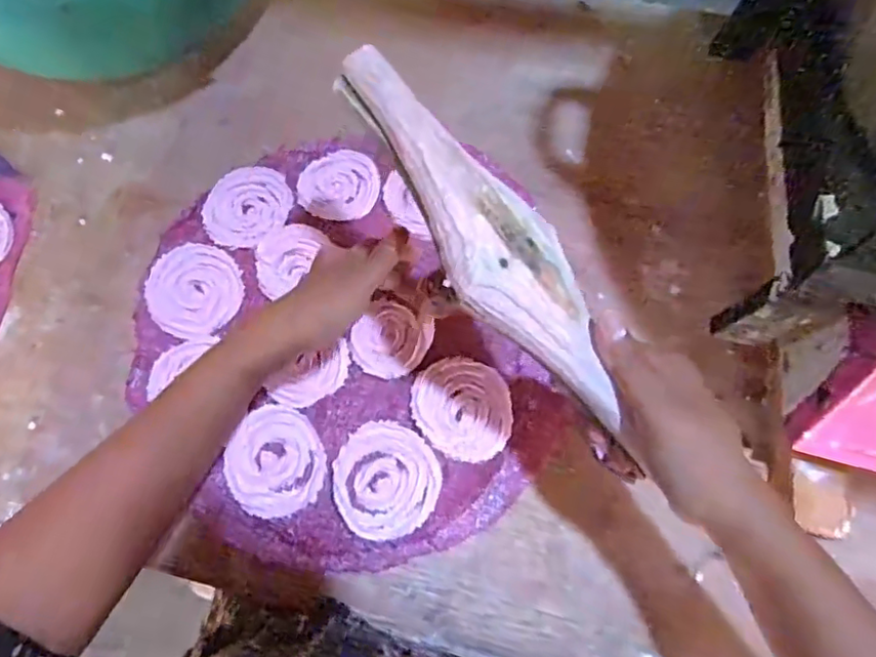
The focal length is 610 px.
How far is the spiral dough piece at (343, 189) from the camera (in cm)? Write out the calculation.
Opposite edges: (296, 185), (381, 185)
True size ~ 7.7 cm
Size in pixels = 381 - 296 = 85 px
Distance = focal length * true size / size in pixels = 610 * 7.7 / 85 = 55.3 cm
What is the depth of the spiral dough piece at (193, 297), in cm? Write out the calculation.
Opposite edges: (142, 291), (244, 291)
True size ~ 8.6 cm
Size in pixels = 244 - 142 = 102 px
Distance = focal length * true size / size in pixels = 610 * 8.6 / 102 = 51.4 cm
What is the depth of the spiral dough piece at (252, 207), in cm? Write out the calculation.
Opposite edges: (201, 205), (293, 205)
True size ~ 8.3 cm
Size in pixels = 293 - 201 = 92 px
Distance = focal length * true size / size in pixels = 610 * 8.3 / 92 = 55.0 cm
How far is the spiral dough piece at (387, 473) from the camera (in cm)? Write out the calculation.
Opposite edges: (384, 420), (384, 542)
True size ~ 9.0 cm
Size in pixels = 542 - 420 = 122 px
Distance = focal length * true size / size in pixels = 610 * 9.0 / 122 = 45.0 cm
